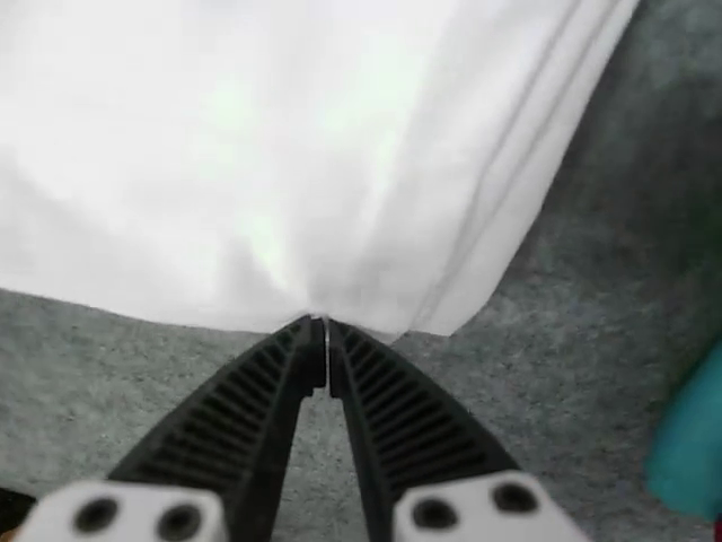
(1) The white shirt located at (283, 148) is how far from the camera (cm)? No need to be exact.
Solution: 11 centimetres
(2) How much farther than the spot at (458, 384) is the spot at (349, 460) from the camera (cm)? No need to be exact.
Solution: 4 centimetres
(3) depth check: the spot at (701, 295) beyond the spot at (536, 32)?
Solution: yep
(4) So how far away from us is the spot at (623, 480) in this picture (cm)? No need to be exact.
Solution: 17 centimetres
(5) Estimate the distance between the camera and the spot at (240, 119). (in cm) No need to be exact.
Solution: 11 centimetres
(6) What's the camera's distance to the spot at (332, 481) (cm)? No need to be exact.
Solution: 20 centimetres
